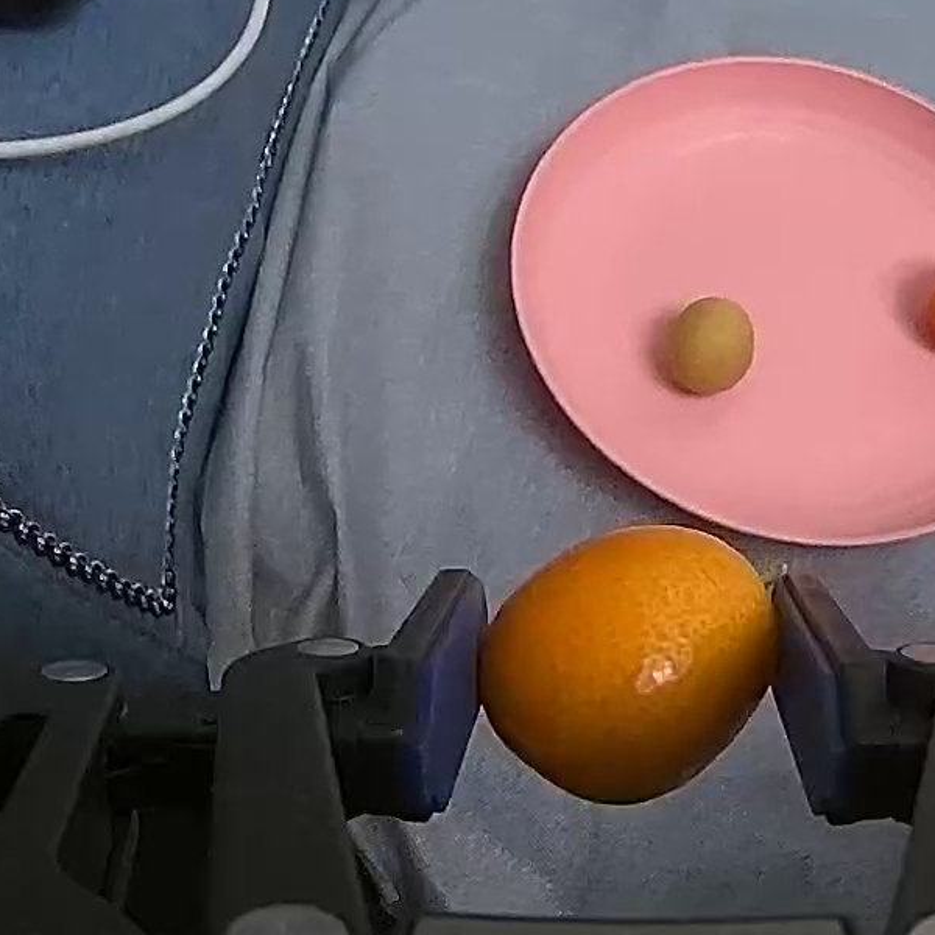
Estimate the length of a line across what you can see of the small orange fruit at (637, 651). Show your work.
Actual span ≈ 3.7 cm
Edge pixels: (526, 762), (737, 552)
Span in pixels = √((737 − 526)² + (762 − 552)²) = 298 px
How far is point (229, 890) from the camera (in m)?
0.064
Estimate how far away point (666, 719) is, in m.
0.127
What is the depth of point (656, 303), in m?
0.398
